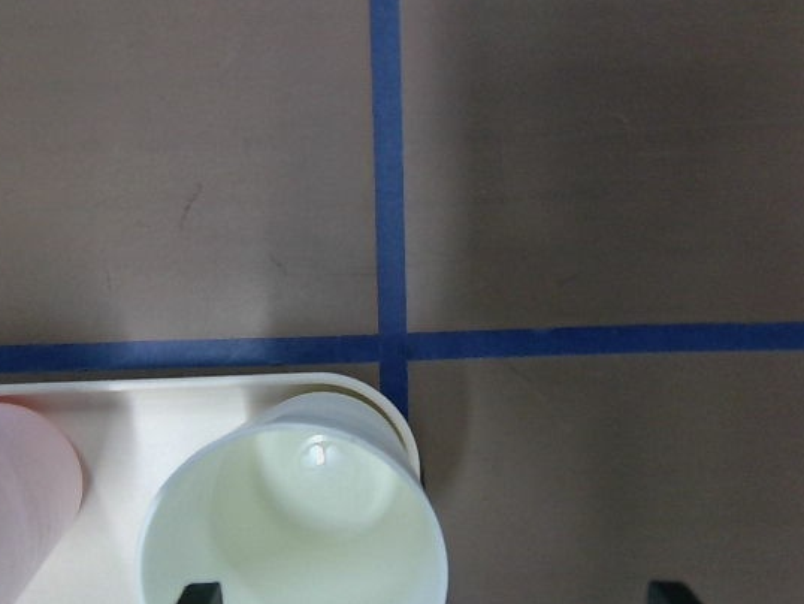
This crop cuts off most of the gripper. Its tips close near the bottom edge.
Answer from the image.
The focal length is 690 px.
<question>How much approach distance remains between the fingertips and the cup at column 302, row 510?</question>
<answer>around 0.092 metres</answer>
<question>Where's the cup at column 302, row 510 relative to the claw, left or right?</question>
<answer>left</answer>
